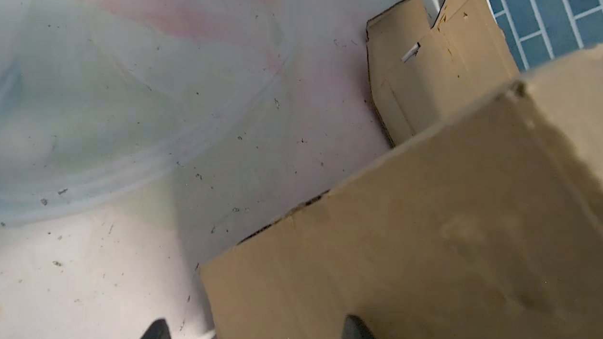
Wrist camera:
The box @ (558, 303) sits 7.1 cm from the gripper's fingertips.
